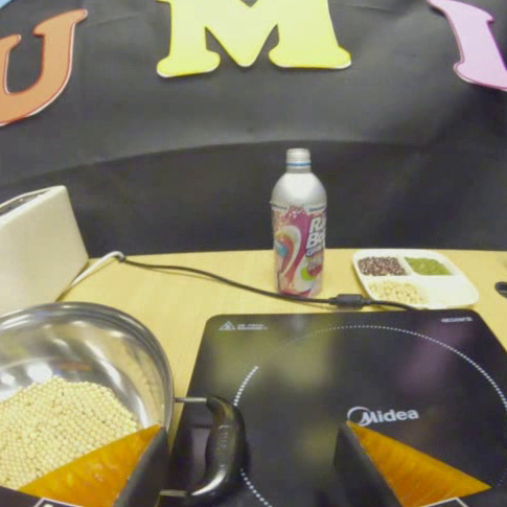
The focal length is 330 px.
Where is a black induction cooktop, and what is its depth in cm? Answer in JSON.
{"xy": [381, 390], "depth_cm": 21.7}
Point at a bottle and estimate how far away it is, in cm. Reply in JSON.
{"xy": [300, 222], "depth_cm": 35.2}
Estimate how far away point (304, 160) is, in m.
0.328
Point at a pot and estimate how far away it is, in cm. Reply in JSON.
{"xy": [32, 372], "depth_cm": 27.2}
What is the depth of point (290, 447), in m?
0.185
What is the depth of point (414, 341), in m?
0.256
